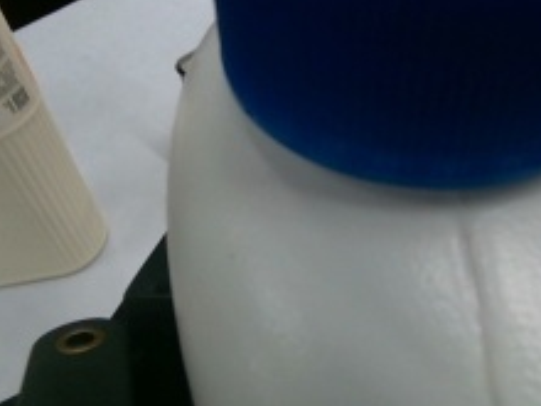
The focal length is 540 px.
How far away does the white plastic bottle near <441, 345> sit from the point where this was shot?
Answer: 59 millimeters
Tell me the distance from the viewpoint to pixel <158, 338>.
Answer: 87 millimeters
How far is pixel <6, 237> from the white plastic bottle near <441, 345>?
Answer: 297 millimeters
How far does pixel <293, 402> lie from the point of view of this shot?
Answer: 61 millimeters
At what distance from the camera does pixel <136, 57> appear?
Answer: 488 millimeters
